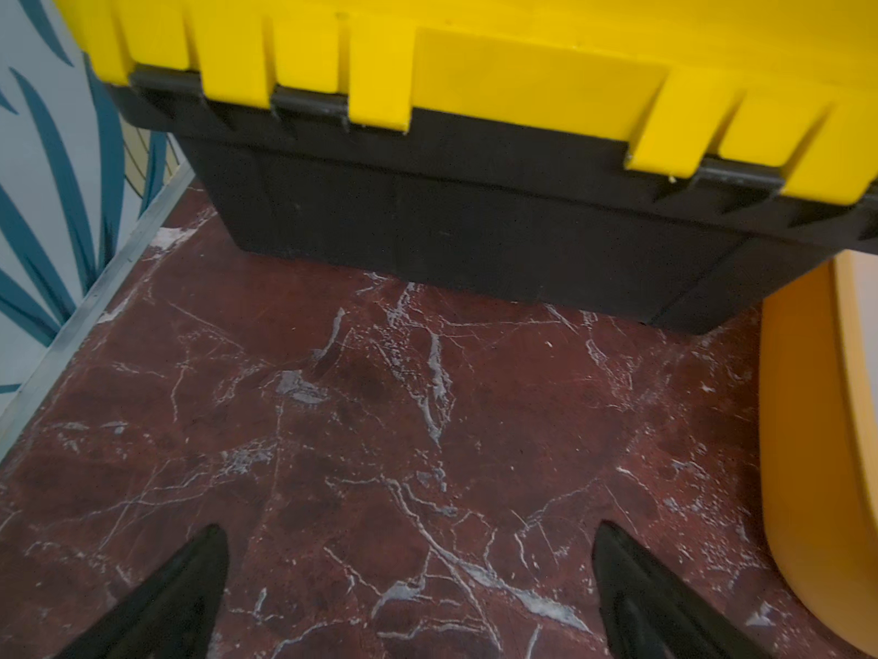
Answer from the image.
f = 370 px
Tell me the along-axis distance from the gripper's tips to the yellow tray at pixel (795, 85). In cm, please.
6.7 centimeters
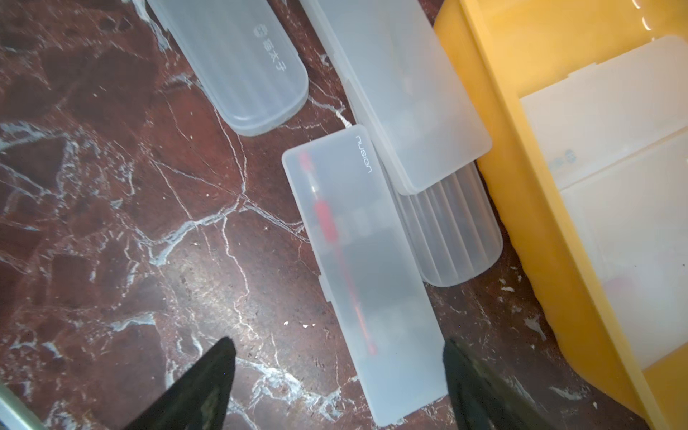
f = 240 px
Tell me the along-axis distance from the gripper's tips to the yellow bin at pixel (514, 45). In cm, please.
20.2 centimeters
